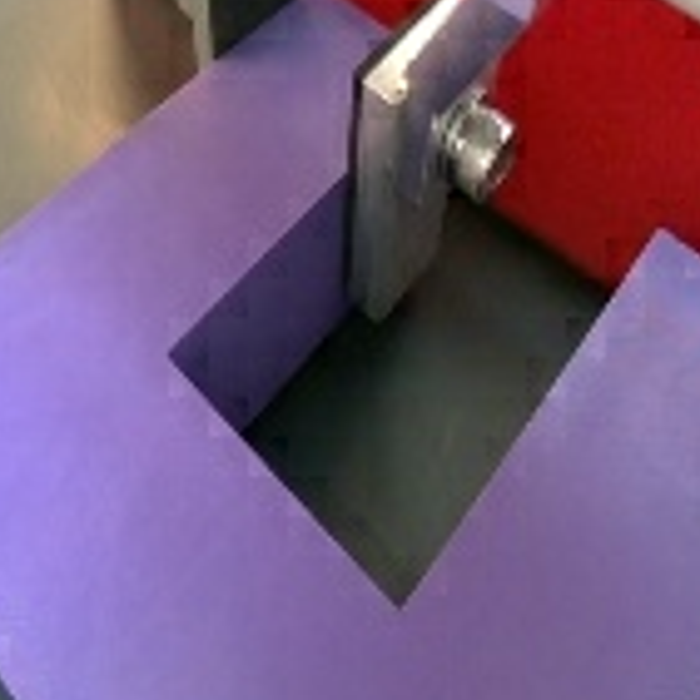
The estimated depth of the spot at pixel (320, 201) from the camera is 0.134 m.
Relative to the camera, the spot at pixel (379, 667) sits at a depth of 0.094 m.
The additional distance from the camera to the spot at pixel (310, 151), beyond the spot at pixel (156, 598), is 0.043 m.
